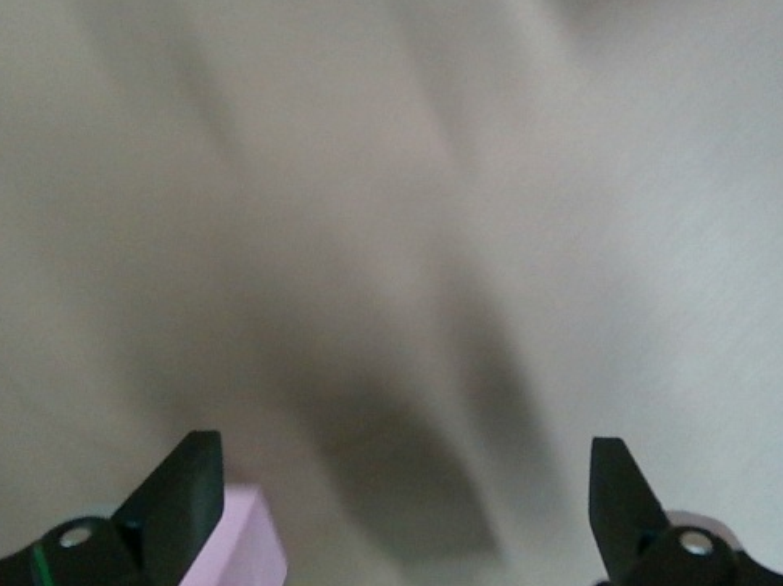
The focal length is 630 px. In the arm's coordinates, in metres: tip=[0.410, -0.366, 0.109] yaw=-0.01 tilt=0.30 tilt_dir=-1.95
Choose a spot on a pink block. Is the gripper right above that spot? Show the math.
Pink block: at (234, 557)
Spot straight below the gripper: (452, 275)
Gap right in the picture: about -0.104 m
Gap up in the picture: about -0.137 m
Picture right, in the arm's axes = (cos(yaw), sin(yaw)) = (cos(-0.01), sin(-0.01)) = (1.000, -0.010)
Picture up, in the arm's axes = (-sin(yaw), cos(yaw)) = (0.010, 1.000)
Move = gap right * picture right + gap up * picture up = -0.104 * (1.000, -0.010) + (-0.137) * (0.010, 1.000) = (-0.105, -0.136) m
Target = tip + move = (0.410, -0.366) + (-0.105, -0.136) = (0.305, -0.502) m
Length of the move = sqrt((-0.105)^2 + (-0.136)^2) = 0.172 m
Lined up (within 0.02 m)? 0.172 >= 0.02, so no
